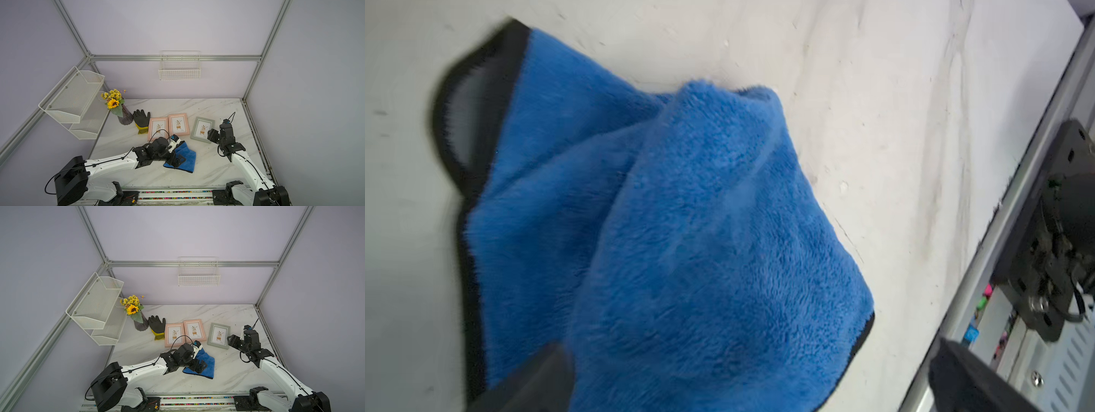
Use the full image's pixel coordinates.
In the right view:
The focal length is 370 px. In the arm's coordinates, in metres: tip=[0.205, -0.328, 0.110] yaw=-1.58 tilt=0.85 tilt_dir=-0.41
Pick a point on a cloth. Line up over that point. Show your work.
Cloth: at (684, 227)
Where the gripper would land: (715, 336)
Gap right in the picture ≈ -0.014 m
Gap up in the picture ≈ 0.035 m
Picture right, in the arm's axes = (cos(yaw), sin(yaw)) = (cos(-1.58), sin(-1.58)) = (-0.009, -1.000)
Picture up, in the arm's axes = (-sin(yaw), cos(yaw)) = (1.000, -0.009)
Move = gap right × picture right + gap up × picture up = -0.014 × (-0.009, -1.000) + 0.035 × (1.000, -0.009) = (0.035, 0.014) m
Goal = tip + move = (0.205, -0.328) + (0.035, 0.014) = (0.240, -0.314) m
Length of the move = √(0.035² + 0.014²) = 0.038 m
Lined up before moving (within 0.02 m)? 0.038 ≥ 0.02, so no
